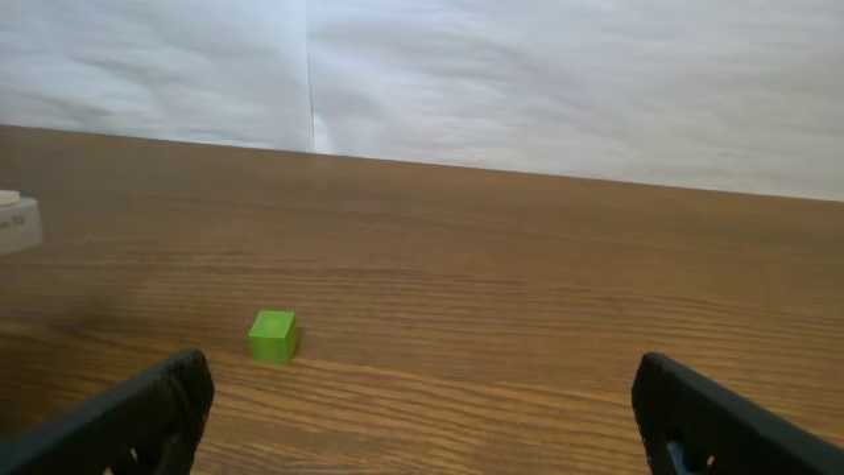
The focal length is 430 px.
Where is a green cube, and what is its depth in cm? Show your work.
Position in the image: (273, 335)
Opposite edges: (273, 310), (273, 362)
Apparent size = 362 − 310 = 52 px
Real size ≈ 3.7 cm
Distance from the camera = focal length × real size ÷ apparent size = 430 × 3.7 ÷ 52 = 30.6 cm
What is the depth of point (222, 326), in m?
0.345
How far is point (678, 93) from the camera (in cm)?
55.4
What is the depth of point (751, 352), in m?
0.345
